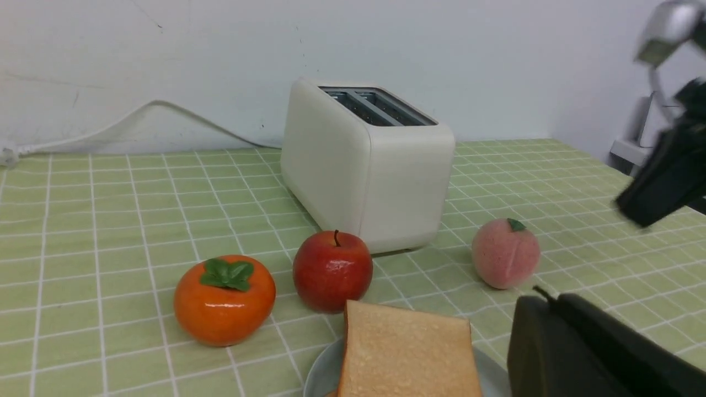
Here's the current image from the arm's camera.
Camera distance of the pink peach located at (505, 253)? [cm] Roughly 54 centimeters from the viewpoint.
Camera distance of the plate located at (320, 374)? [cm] Roughly 40 centimeters from the viewpoint.
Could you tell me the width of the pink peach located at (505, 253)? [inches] The pink peach located at (505, 253): about 3 inches.
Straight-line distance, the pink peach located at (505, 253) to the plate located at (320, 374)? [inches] Best guess: 10 inches.
